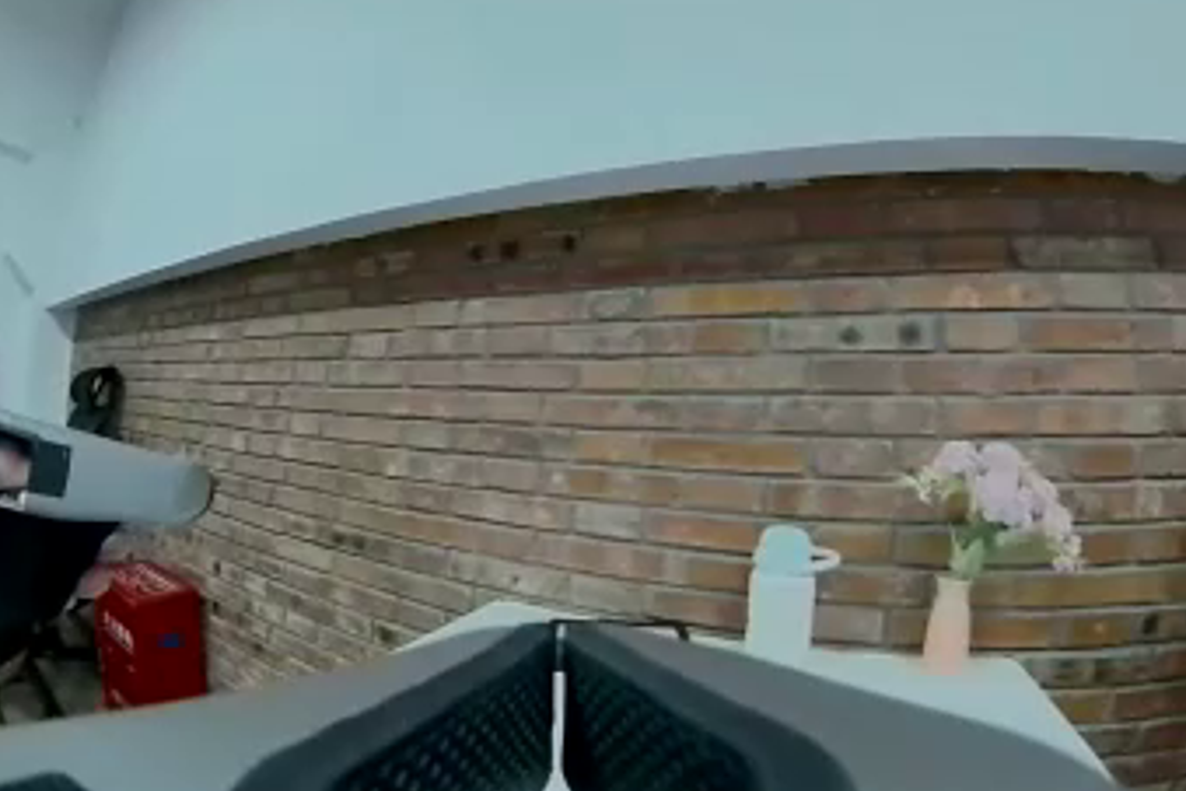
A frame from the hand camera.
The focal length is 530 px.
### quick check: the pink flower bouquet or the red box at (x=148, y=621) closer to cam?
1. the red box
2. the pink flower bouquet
2.

